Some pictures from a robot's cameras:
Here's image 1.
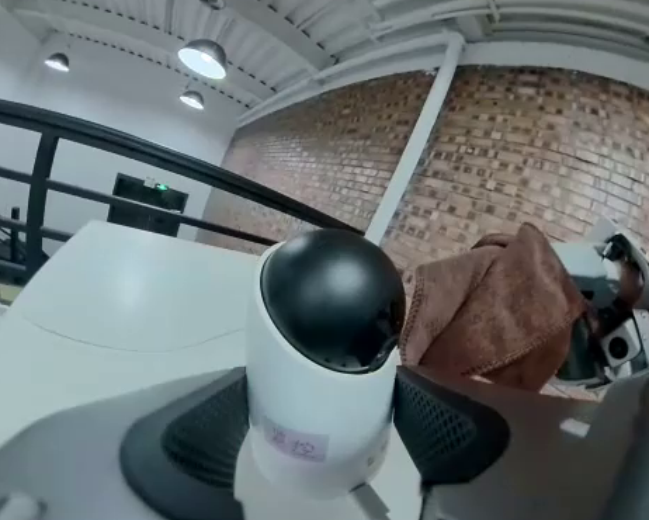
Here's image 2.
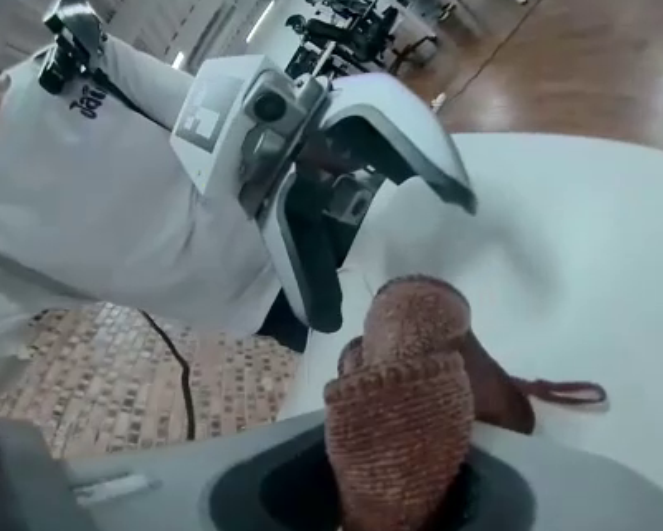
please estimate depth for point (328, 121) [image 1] That's 6.4 ft.
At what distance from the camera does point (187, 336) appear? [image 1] The camera is 0.7 ft from point (187, 336).
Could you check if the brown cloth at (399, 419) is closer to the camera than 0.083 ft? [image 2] no
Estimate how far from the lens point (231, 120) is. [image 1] I'd say 15.0 ft.
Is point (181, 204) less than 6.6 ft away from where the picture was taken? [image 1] no
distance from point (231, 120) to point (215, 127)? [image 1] About 1.4 ft apart.
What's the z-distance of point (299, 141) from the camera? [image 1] That's 7.4 ft.
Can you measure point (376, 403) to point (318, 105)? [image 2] ~0.5 ft
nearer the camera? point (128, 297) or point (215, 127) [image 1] Point (128, 297) is closer.
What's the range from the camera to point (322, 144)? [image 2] About 0.5 ft from the camera.
